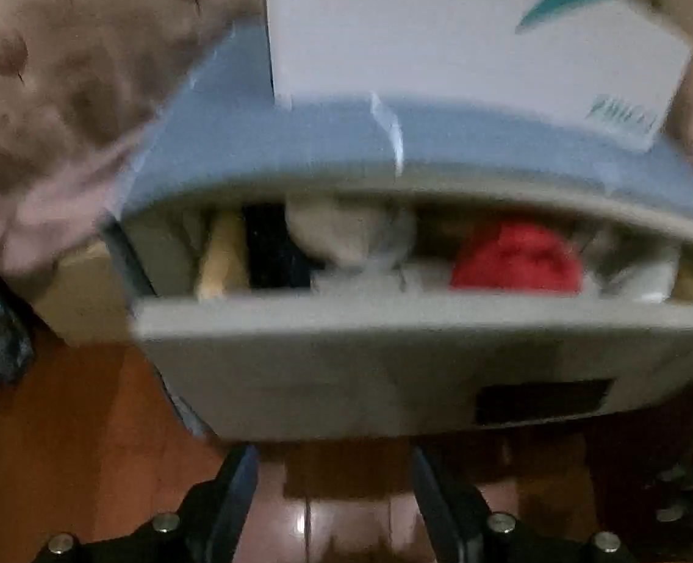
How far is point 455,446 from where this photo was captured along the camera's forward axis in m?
0.52

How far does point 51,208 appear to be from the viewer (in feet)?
1.48

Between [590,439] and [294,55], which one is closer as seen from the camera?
[294,55]

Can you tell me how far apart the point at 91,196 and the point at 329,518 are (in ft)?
1.99

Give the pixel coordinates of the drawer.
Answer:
[437, 355]

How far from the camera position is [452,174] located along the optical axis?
17.4 centimetres

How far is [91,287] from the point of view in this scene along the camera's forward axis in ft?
1.63

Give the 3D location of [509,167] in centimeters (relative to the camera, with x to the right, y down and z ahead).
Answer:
(8.3, -6.2, 17.6)

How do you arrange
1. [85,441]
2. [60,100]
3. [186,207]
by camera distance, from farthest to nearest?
[85,441] → [60,100] → [186,207]

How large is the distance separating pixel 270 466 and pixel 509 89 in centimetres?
55.2

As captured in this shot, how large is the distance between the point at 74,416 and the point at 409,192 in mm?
693

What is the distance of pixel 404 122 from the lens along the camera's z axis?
7.66 inches

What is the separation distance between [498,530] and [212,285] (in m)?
0.19

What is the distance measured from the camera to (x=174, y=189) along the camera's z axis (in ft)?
0.51

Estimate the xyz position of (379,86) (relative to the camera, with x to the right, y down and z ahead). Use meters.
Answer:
(0.021, -0.123, 0.212)

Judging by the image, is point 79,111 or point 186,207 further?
point 79,111

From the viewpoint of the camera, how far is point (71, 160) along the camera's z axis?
494 mm

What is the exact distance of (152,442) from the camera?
1.680ft
